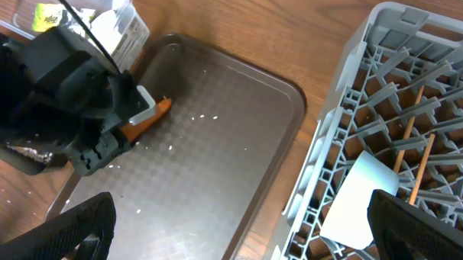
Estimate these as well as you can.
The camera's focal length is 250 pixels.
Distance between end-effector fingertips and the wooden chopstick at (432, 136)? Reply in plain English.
That's about 37.7 cm.

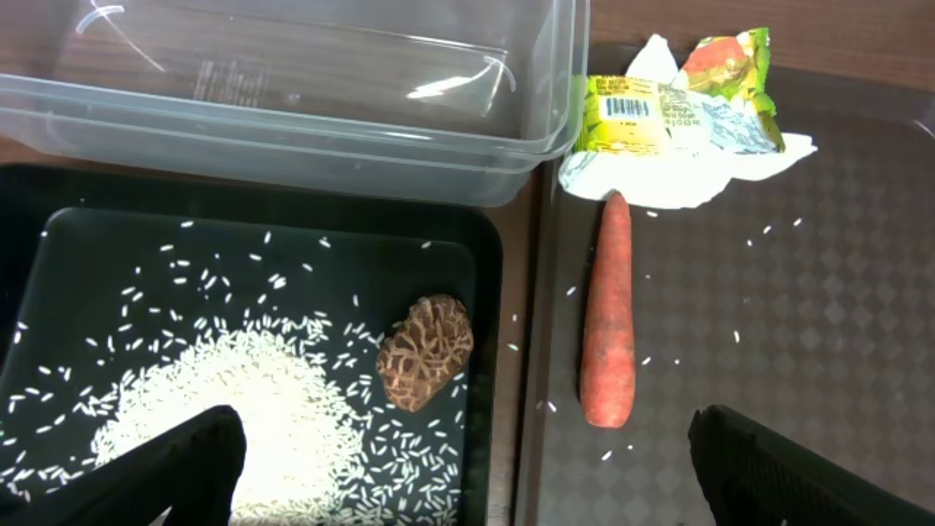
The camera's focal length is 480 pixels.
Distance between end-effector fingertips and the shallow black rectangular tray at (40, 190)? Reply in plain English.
That's about 28.9 cm.

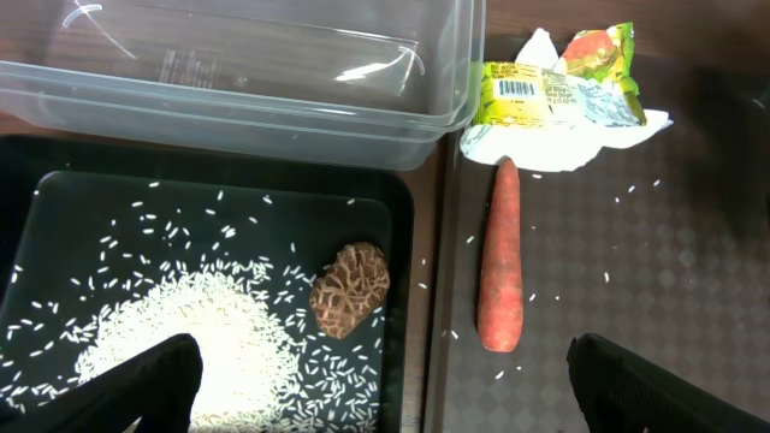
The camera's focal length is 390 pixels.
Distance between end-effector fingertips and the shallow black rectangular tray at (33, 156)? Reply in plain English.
That's about 28.9 cm.

